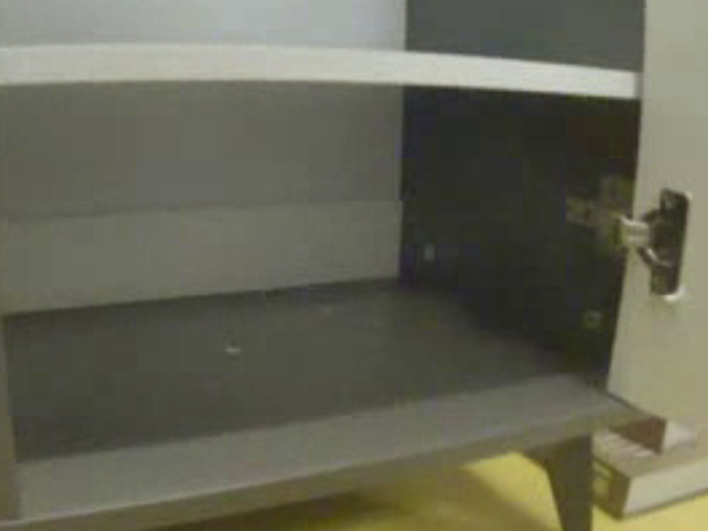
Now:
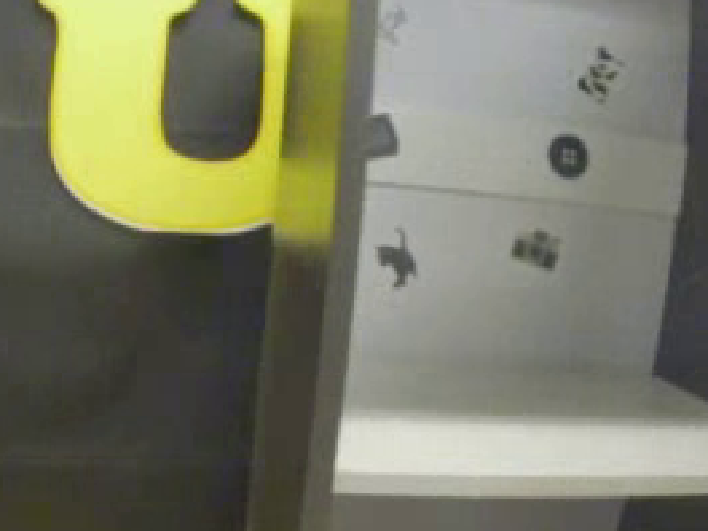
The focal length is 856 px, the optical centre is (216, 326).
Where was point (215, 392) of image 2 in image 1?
out of view
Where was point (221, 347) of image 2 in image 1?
out of view
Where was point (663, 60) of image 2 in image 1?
out of view
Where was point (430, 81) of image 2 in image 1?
out of view
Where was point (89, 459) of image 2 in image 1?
out of view
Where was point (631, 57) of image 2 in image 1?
out of view
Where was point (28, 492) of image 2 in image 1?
out of view
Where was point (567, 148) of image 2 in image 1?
out of view
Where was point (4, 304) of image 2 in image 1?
out of view
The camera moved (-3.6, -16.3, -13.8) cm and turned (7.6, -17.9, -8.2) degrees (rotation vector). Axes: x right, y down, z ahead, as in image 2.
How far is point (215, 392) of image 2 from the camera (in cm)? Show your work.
Same point in image 1: out of view, so can't triangulate
Depth: about 88.0 cm
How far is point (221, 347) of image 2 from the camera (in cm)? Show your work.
Same point in image 1: out of view, so can't triangulate
Depth: about 87.3 cm
